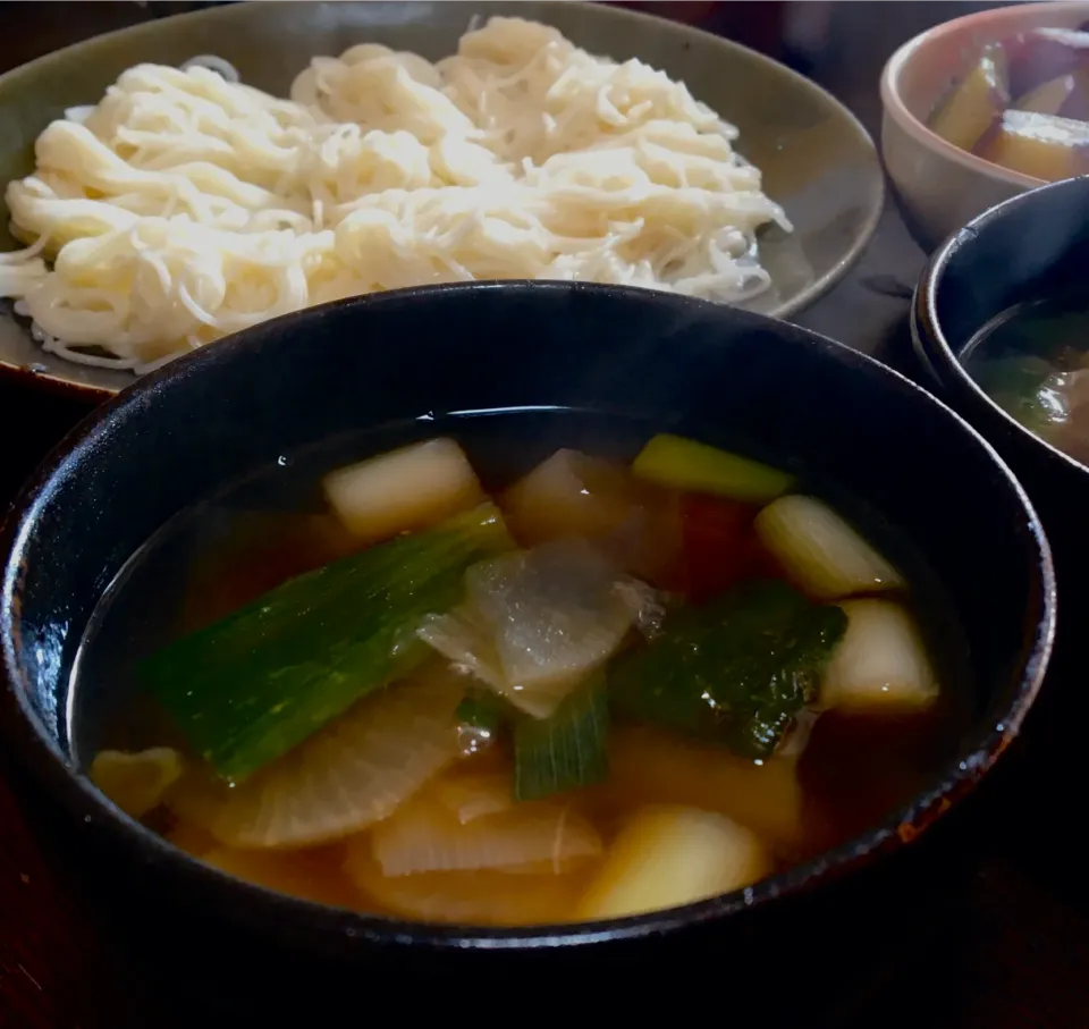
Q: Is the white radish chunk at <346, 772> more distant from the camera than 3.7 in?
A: yes
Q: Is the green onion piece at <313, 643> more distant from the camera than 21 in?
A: no
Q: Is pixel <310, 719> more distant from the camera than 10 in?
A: no
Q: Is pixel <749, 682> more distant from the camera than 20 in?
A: no
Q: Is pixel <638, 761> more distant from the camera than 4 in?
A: yes
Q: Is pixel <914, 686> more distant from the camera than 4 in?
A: yes
